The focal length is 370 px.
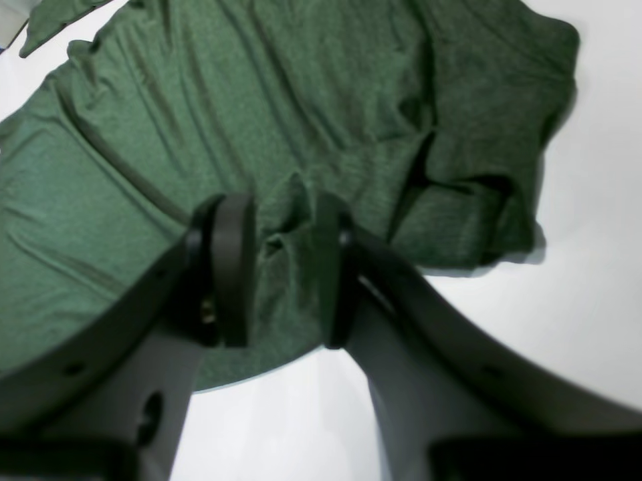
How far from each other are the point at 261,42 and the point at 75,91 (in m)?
0.29

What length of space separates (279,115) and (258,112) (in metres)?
0.02

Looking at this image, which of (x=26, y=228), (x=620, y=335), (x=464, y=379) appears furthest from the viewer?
(x=26, y=228)

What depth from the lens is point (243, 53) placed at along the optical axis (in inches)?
11.18

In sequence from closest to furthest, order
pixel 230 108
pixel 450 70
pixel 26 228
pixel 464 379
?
pixel 464 379 → pixel 450 70 → pixel 230 108 → pixel 26 228

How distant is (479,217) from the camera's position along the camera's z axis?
171 millimetres

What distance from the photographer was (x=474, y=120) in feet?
0.60

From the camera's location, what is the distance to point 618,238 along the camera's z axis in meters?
0.15

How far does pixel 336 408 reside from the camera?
0.19m

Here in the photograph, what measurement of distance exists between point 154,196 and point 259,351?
0.557ft

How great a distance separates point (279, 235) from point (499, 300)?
0.391 feet

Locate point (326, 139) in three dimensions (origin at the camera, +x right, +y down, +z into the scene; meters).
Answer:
(0.003, -0.061, 0.224)

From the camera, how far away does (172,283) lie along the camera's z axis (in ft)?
0.25

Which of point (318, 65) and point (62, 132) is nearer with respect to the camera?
point (318, 65)

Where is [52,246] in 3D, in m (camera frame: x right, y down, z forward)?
(-0.283, 0.006, 0.369)

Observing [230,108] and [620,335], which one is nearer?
[620,335]

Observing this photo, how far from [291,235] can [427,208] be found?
7.7cm

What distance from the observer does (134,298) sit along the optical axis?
7.2 centimetres

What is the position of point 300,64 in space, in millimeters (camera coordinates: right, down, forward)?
(-14, -121, 251)

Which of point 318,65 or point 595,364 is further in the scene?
point 318,65

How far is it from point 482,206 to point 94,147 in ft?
1.24

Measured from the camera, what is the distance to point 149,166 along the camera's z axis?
0.32 m

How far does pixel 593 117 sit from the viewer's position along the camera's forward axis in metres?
0.16
